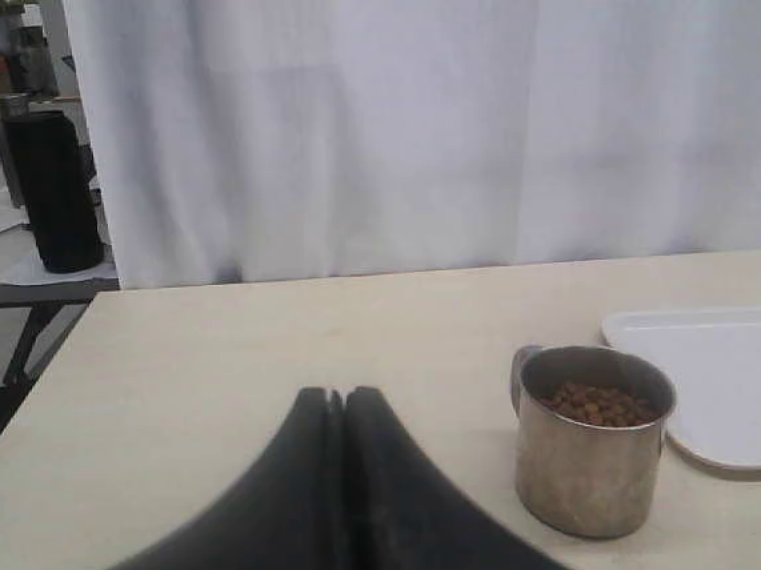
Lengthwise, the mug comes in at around 10.8cm.
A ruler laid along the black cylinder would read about 18.5cm.
